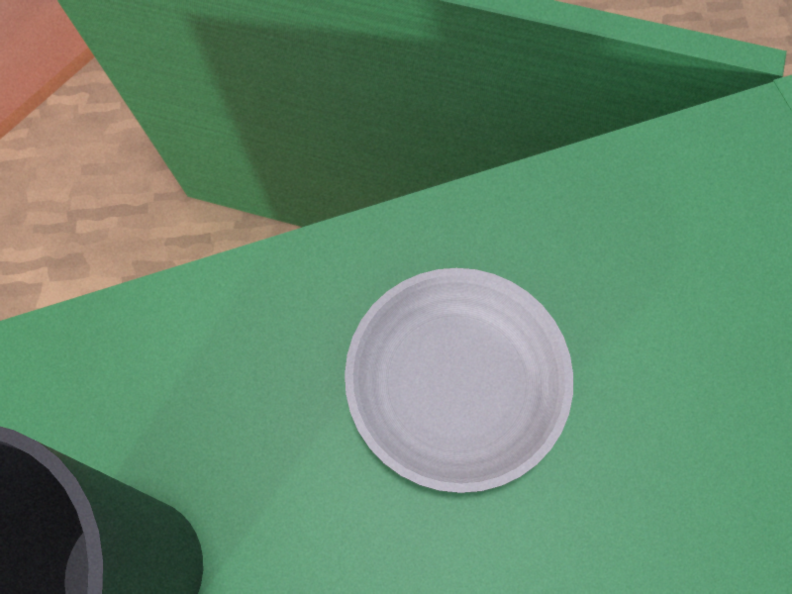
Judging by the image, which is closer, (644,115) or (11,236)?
(644,115)

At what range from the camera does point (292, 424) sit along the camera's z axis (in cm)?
26.7

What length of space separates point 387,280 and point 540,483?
97 millimetres

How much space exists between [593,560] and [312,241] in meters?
0.161

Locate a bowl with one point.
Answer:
(458, 380)

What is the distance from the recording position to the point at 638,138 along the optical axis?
0.303 metres

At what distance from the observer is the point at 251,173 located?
0.575 meters

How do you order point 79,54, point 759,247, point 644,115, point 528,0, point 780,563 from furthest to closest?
1. point 79,54
2. point 644,115
3. point 528,0
4. point 759,247
5. point 780,563

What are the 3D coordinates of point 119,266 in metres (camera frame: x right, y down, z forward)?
(-0.253, -0.028, 0.648)

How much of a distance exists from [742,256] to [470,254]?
109 mm

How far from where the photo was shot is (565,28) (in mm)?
323

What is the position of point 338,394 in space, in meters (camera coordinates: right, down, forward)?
(-0.022, 0.037, 0.271)

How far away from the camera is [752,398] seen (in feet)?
0.874

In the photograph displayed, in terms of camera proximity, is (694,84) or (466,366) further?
(694,84)

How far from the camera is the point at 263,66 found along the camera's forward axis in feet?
1.394

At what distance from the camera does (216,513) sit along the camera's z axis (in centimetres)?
25.8

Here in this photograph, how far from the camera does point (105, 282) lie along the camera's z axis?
2.112 feet

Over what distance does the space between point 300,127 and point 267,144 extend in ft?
0.155
